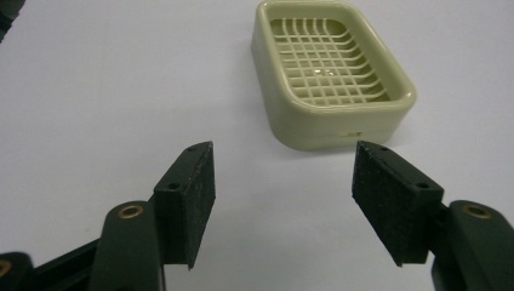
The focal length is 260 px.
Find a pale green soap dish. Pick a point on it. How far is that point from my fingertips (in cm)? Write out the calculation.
Where the fingertips would meet: at (279, 163), depth ≈ 11.4 cm
Pale green soap dish: at (337, 89), depth ≈ 17.6 cm
Ahead = object depth − fingertip depth = 17.6 − 11.4 = 6.2 cm
Right of the fingertips ≈ 4.4 cm
Down from the fingertips ≈ -4.5 cm
Straight-line distance = √(ahead² + right² + down²) = √(6.2² + 4.4² + (-4.5)²) = 8.8 cm
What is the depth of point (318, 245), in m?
0.133
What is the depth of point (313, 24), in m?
0.217
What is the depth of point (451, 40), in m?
0.257
